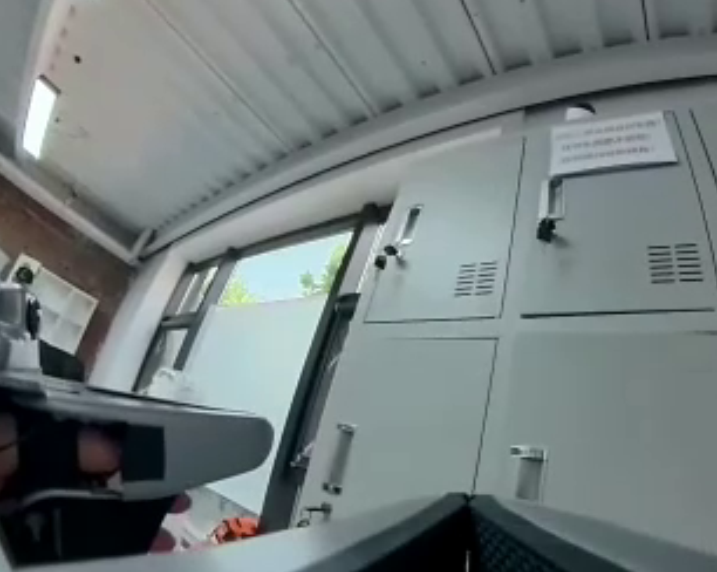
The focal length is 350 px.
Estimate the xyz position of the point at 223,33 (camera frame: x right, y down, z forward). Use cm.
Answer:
(-79.6, -133.5, 177.4)

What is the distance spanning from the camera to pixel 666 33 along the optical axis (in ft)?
3.069

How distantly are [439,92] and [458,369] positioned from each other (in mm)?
1683

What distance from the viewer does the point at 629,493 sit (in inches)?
9.52

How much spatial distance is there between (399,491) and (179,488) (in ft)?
1.222

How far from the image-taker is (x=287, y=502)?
148.2 centimetres

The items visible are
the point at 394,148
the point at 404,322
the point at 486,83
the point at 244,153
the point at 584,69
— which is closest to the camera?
the point at 404,322

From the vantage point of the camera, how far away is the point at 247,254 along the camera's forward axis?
3252mm

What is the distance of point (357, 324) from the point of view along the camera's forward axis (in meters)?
0.641

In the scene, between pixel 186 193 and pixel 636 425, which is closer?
pixel 636 425

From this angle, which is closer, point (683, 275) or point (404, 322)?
point (683, 275)

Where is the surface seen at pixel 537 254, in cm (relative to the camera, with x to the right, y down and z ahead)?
(25.6, -5.1, 46.8)

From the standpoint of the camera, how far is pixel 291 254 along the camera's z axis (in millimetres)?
2750

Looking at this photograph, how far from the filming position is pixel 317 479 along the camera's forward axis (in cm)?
51.6

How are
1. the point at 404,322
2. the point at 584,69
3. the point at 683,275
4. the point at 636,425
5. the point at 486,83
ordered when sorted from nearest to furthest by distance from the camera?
the point at 636,425 < the point at 683,275 < the point at 404,322 < the point at 584,69 < the point at 486,83

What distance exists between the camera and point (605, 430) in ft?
0.954

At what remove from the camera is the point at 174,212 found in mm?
3747

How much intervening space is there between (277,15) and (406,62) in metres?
0.682

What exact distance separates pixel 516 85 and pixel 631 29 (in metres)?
0.558

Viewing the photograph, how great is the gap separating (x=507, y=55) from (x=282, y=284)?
6.542 ft

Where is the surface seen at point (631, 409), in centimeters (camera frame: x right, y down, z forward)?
(28.1, 13.0, 28.2)

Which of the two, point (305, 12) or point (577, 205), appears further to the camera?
point (305, 12)

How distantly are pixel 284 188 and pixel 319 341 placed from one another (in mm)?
1222
